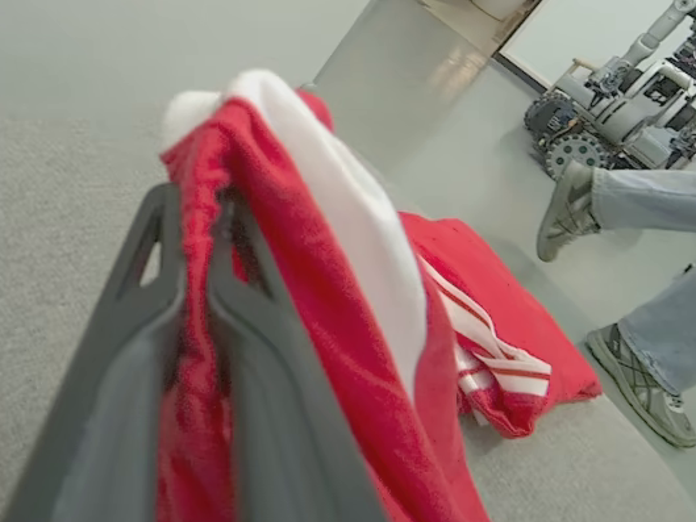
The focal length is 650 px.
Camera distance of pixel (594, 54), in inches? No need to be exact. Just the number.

143

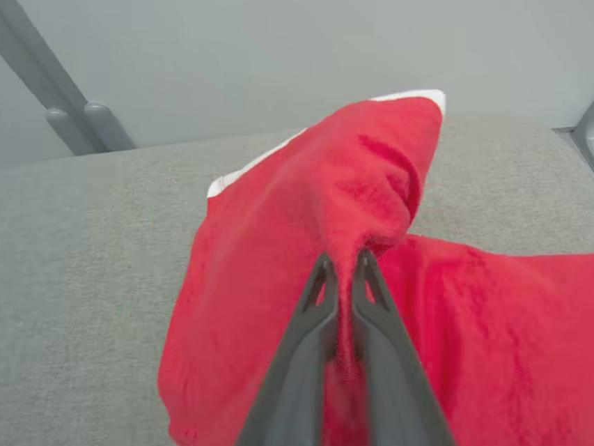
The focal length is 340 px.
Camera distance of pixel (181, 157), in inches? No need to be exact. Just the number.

13

